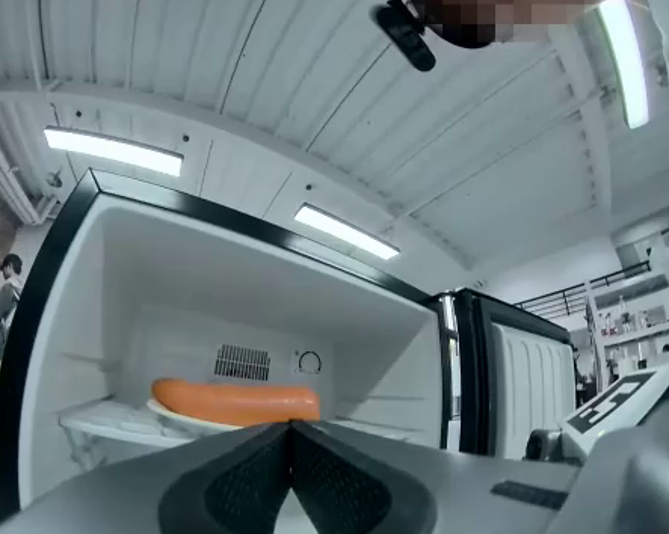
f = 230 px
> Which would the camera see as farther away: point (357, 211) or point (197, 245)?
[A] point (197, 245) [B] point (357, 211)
B
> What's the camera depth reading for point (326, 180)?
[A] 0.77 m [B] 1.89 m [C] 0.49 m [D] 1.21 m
B
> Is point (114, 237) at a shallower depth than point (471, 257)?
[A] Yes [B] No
A
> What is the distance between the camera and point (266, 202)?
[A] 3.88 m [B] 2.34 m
B
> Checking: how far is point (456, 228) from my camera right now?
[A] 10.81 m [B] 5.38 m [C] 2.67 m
C
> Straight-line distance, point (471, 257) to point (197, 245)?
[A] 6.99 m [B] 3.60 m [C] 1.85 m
B
